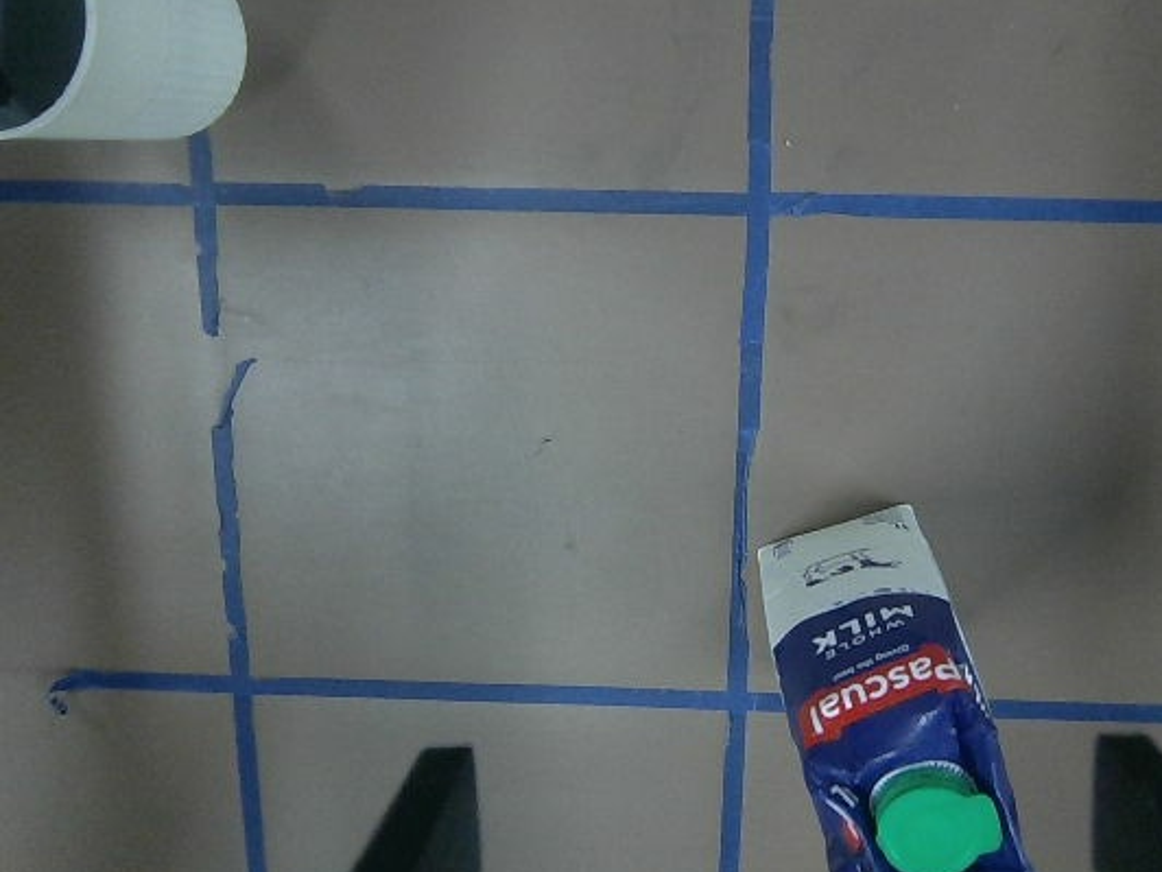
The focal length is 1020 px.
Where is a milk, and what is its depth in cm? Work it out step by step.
Location: (894, 713)
Endpoints: (801, 761), (987, 708)
Span in the image = sqrt((987 - 801)**2 + (761 - 708)**2) = 193 px
True span ~ 5.8 cm
Distance = focal length * true span / span in the image = 1020 * 5.8 / 193 = 30.7 cm
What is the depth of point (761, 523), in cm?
47.3
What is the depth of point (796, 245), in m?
0.443
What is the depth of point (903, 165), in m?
0.434
